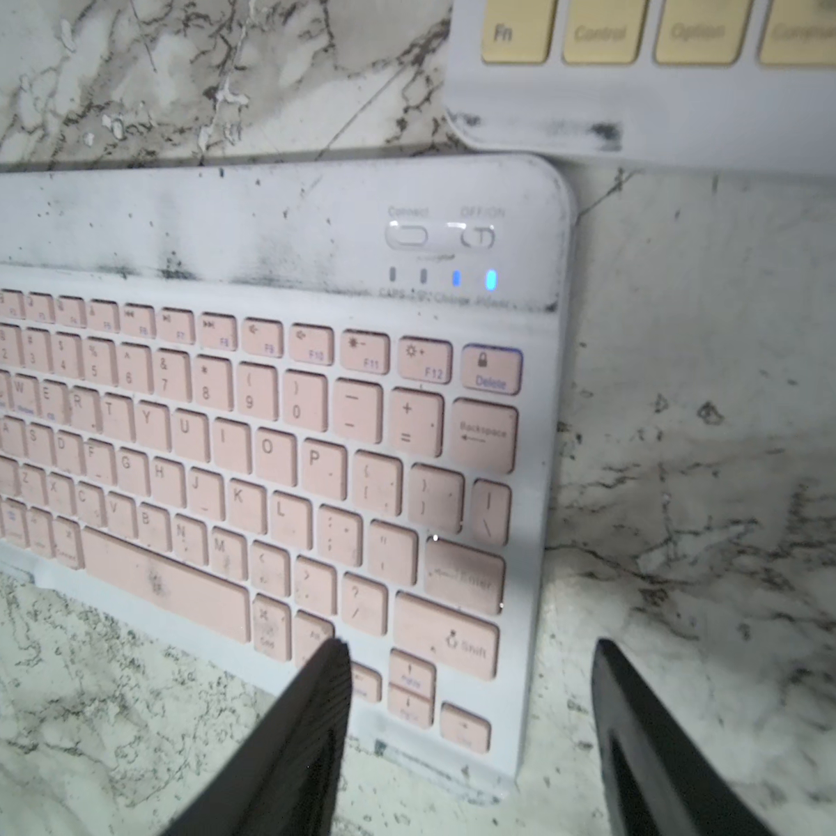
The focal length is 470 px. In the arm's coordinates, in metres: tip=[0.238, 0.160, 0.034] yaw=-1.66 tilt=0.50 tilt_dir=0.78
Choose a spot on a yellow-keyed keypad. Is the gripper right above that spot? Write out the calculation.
Yellow-keyed keypad: pixel (699, 36)
Where the gripper would land: (514, 605)
Offset right in the image ≈ 0.035 m
Offset up in the image ≈ 0.114 m
Image right, in the arm's axes = (cos(yaw), sin(yaw)) = (cos(-1.66), sin(-1.66)) = (-0.089, -0.996)
Image up, in the arm's axes = (-sin(yaw), cos(yaw)) = (0.996, -0.089)
Move = offset right × image right + offset up × image up = 0.035 × (-0.089, -0.996) + 0.114 × (0.996, -0.089) = (0.110, -0.045) m
Target = tip + move = (0.238, 0.160) + (0.110, -0.045) = (0.348, 0.115) m
Distance to move = √(0.110² + (-0.045)²) = 0.119 m
Lined up (within 0.02 m)? 0.119 ≥ 0.02, so no
